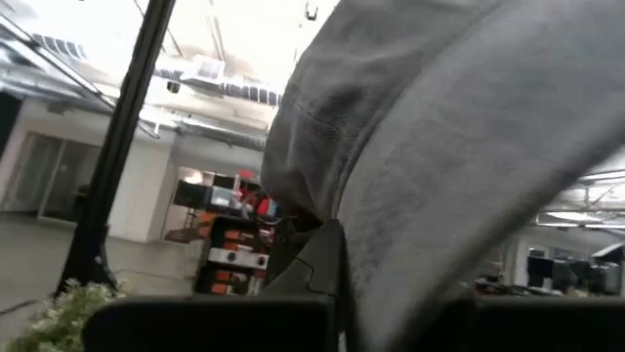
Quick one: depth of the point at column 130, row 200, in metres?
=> 4.090 metres.
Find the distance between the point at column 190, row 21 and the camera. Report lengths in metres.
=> 2.997 metres.
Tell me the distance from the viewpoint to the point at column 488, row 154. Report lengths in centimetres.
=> 6.1 centimetres.
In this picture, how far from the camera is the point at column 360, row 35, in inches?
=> 4.2 inches.
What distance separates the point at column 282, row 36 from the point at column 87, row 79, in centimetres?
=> 229.3 centimetres.
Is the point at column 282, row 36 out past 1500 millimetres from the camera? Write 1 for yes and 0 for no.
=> 1
